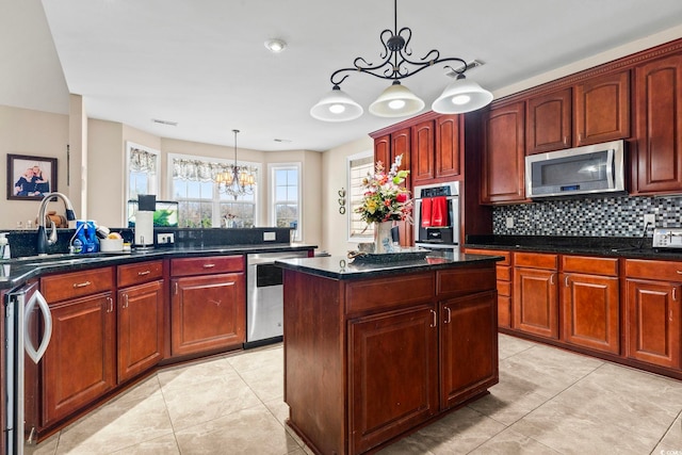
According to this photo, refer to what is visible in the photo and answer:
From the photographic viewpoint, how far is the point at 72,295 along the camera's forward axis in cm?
199

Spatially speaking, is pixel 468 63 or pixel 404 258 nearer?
pixel 404 258

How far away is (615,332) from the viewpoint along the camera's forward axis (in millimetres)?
2744

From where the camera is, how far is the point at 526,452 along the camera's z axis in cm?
169

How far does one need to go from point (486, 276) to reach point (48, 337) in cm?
235

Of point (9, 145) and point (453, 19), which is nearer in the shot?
point (453, 19)

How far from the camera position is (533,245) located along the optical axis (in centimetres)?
356

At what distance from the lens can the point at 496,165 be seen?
12.5ft

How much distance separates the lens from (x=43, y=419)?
1.82 meters

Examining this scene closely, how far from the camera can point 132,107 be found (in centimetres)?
446

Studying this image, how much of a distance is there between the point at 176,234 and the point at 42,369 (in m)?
1.70

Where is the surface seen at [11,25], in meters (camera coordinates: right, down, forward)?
(-2.93, -1.80, 3.02)

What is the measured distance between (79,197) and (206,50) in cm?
256

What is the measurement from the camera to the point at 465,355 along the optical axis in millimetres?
2020

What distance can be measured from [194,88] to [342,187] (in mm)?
3281

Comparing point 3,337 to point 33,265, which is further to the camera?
point 33,265

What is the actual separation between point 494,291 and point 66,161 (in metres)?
5.36

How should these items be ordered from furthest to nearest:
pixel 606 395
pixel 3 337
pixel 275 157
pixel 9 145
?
1. pixel 275 157
2. pixel 9 145
3. pixel 606 395
4. pixel 3 337

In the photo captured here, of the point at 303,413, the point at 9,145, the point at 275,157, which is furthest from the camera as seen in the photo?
the point at 275,157

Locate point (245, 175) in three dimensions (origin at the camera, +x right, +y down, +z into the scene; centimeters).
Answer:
(-162, -88, 575)

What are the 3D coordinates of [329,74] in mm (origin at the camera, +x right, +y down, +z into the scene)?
(-116, -1594, 3525)

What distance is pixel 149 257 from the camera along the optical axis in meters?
2.58

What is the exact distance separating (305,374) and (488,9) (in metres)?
2.73
